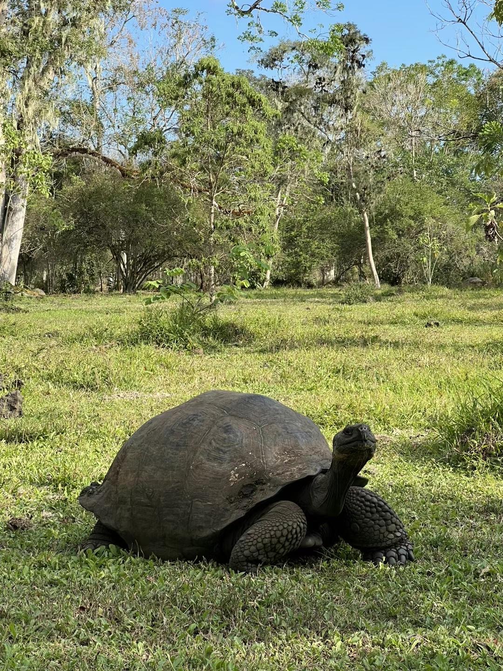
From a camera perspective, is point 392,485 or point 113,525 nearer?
point 113,525

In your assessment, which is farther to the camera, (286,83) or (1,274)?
(286,83)

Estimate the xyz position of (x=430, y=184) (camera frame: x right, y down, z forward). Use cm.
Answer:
(1025, -868, 3834)

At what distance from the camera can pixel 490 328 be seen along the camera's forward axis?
41.4ft

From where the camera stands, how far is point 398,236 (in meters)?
30.8

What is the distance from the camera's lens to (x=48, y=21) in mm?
22312

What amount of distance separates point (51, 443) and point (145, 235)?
22230 millimetres

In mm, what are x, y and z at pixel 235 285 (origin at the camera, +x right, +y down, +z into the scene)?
(-264, -816, 10984)

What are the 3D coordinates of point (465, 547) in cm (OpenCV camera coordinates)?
(114, 114, 358)

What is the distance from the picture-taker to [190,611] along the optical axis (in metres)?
2.84

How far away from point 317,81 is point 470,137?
23846mm

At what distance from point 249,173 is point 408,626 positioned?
19205 mm

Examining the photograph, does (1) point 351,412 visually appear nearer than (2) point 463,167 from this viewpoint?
Yes

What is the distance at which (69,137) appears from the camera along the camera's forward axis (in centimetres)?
2683

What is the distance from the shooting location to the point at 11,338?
11062 millimetres

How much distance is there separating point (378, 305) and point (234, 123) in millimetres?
6542

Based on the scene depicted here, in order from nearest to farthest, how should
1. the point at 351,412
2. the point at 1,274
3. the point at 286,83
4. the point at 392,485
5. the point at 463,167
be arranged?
the point at 392,485
the point at 351,412
the point at 1,274
the point at 286,83
the point at 463,167

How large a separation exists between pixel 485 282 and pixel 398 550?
2480cm

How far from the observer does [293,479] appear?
3.36 meters

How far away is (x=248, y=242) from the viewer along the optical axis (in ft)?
81.2

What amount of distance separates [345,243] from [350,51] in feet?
30.2

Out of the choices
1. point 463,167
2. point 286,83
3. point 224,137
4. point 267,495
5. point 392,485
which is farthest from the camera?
point 463,167

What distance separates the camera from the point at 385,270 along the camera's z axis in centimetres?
3241
